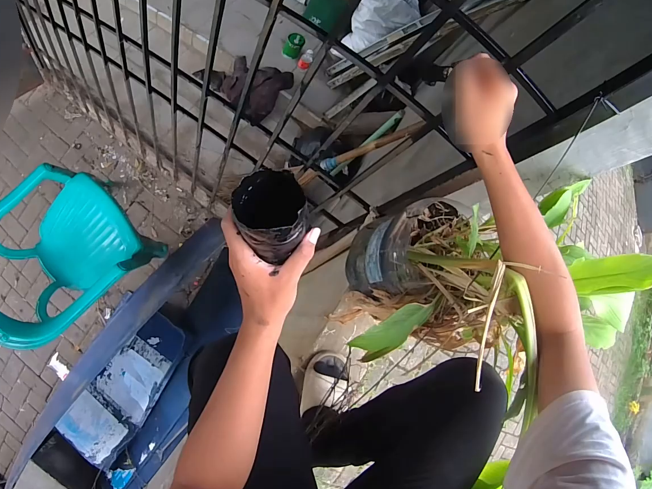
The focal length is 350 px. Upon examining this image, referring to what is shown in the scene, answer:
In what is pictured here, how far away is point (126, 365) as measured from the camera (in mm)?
1359

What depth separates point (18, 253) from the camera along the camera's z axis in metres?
0.973

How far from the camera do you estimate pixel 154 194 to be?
1.607 metres

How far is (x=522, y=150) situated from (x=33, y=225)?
2009 millimetres

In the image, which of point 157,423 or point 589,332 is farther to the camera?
point 157,423

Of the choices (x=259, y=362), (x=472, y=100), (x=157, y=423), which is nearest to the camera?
(x=472, y=100)

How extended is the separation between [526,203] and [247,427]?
0.435 meters

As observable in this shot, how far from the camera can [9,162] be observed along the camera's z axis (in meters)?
1.289

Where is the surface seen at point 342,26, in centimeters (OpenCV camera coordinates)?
(12.2, -115.4, 160.1)

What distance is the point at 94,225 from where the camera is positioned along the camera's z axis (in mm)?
1145

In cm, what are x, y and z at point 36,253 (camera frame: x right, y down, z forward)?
(-114.8, 5.9, 104.2)

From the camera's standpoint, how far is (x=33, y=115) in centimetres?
131.9

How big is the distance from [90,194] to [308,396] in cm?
112.9

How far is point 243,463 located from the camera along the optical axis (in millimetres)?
371

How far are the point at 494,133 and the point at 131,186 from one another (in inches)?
67.38

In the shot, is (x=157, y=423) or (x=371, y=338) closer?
(x=371, y=338)

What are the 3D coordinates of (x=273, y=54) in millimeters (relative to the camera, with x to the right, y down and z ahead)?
(-256, -1003, 1630)

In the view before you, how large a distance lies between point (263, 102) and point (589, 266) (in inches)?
60.99

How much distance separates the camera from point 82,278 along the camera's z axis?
43.74 inches

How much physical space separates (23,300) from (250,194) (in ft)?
5.735

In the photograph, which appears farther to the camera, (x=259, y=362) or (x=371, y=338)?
(x=371, y=338)

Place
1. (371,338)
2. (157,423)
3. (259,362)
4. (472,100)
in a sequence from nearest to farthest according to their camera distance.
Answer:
(472,100)
(259,362)
(371,338)
(157,423)

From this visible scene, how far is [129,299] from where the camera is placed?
1.450 m
